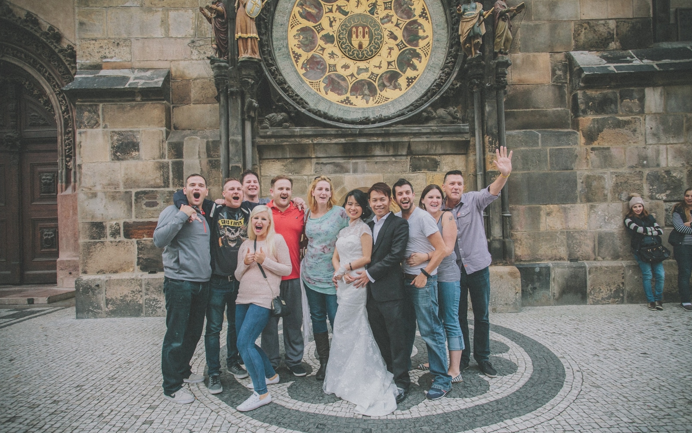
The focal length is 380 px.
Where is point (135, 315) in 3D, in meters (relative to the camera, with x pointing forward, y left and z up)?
(5.89, 3.29, -1.55)

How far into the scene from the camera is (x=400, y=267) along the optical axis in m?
3.28

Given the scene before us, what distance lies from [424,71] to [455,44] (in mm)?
613

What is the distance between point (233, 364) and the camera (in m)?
3.71

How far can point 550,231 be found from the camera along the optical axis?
6207 millimetres

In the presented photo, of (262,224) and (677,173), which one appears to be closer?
(262,224)

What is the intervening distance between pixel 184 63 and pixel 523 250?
6.45 meters

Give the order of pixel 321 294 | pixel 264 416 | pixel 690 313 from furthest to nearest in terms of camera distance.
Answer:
pixel 690 313 > pixel 321 294 > pixel 264 416

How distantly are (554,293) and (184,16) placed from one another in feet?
24.7

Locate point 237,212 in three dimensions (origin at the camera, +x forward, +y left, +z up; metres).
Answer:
(3.55, 1.02, 0.04)

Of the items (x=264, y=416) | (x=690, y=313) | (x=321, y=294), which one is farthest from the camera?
(x=690, y=313)

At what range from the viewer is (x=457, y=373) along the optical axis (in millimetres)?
3401

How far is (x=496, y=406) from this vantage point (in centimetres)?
300

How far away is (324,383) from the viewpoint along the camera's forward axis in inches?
131

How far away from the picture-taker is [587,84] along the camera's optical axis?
6.12 m

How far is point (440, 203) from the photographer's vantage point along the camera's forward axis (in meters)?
3.47

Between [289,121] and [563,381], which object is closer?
[563,381]

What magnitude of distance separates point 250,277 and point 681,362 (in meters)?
4.25

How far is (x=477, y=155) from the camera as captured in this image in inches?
234

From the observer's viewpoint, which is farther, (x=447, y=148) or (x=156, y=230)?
(x=447, y=148)

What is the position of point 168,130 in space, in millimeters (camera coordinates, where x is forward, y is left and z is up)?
(6194, 2922, 1410)

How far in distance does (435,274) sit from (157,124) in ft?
16.9

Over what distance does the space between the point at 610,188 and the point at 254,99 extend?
5939 mm
